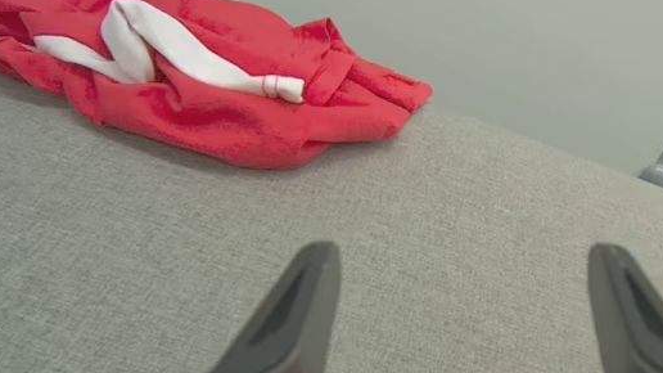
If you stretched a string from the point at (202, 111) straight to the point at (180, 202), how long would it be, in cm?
I'd say 4.2 centimeters.
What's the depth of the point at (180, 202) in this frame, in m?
Roughly 0.280 meters.
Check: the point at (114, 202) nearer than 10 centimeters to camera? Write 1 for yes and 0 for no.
0
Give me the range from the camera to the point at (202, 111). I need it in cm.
Estimated at 29.2 centimeters.
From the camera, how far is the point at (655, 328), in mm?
I'd say 83 millimeters.
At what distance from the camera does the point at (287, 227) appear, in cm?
It's 27.9 centimeters away.
